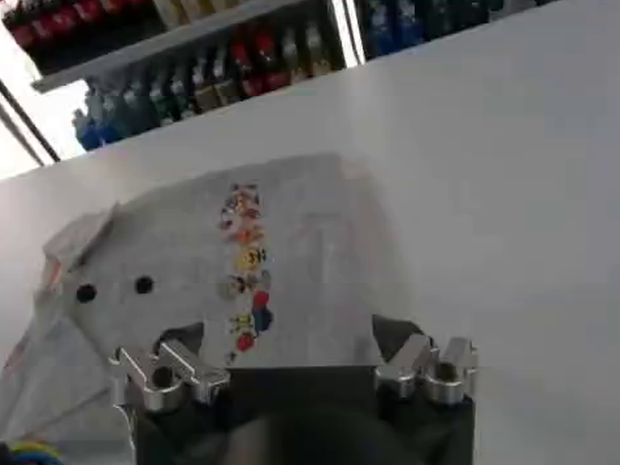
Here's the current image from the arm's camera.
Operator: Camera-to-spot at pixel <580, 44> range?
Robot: 42.3 cm
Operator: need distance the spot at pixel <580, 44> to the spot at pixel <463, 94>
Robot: 11.9 cm
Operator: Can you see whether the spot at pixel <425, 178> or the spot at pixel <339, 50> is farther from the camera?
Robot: the spot at pixel <339, 50>
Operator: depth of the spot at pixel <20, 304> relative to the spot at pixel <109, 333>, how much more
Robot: 8.5 cm
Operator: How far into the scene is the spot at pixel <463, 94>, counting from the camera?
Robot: 41.8 cm
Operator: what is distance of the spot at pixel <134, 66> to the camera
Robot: 141.5 cm
